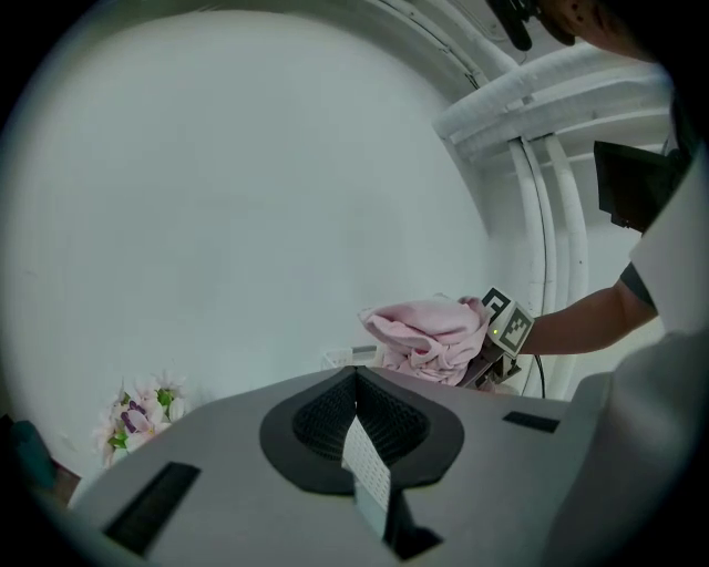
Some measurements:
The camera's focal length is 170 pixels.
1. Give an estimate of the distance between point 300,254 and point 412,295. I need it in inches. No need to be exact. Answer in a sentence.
distance from point 300,254 to point 412,295 is roughly 14 inches
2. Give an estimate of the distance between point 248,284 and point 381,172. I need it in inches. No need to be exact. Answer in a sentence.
distance from point 248,284 to point 381,172 is roughly 19 inches
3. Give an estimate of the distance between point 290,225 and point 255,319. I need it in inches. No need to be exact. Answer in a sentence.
distance from point 290,225 to point 255,319 is roughly 9 inches
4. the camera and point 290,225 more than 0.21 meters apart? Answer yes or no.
Yes
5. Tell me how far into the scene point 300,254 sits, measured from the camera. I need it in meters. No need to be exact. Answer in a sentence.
The range from the camera to point 300,254 is 0.36 meters.
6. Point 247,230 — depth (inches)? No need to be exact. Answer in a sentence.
Point 247,230 lies at roughly 12 inches from the camera.
